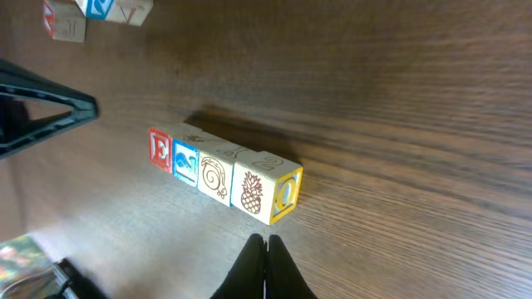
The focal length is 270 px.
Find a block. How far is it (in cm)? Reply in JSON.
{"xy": [267, 174], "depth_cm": 14.8}
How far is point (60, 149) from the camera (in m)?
0.45
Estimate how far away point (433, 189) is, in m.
0.12
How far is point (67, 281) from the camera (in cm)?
50.7
